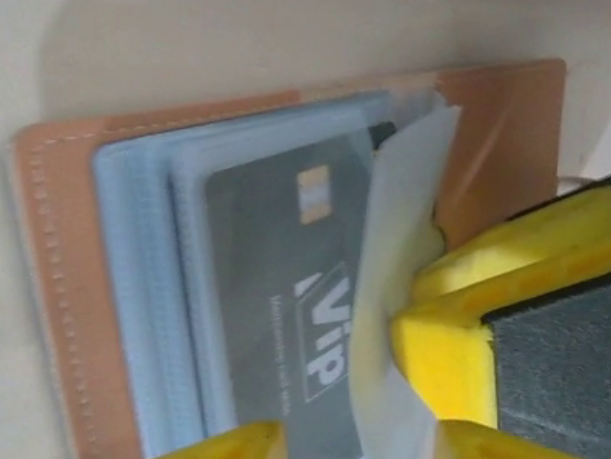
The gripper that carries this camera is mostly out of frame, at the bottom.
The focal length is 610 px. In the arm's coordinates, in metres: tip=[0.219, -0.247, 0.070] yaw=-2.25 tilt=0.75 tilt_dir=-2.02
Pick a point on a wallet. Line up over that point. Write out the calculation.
Wallet: pixel (57, 319)
Spot straight below the gripper: (227, 358)
Offset right in the image ≈ -0.028 m
Offset up in the image ≈ 0.014 m
Image right, in the arm's axes = (cos(yaw), sin(yaw)) = (cos(-2.25), sin(-2.25)) = (-0.628, -0.778)
Image up, in the arm's axes = (-sin(yaw), cos(yaw)) = (0.778, -0.628)
Move = offset right × image right + offset up × image up = -0.028 × (-0.628, -0.778) + 0.014 × (0.778, -0.628) = (0.028, 0.013) m
Target = tip + move = (0.219, -0.247) + (0.028, 0.013) = (0.247, -0.234) m
Distance to move = √(0.028² + 0.013²) = 0.031 m
Lined up before the move (within 0.02 m)? 0.031 ≥ 0.02, so no
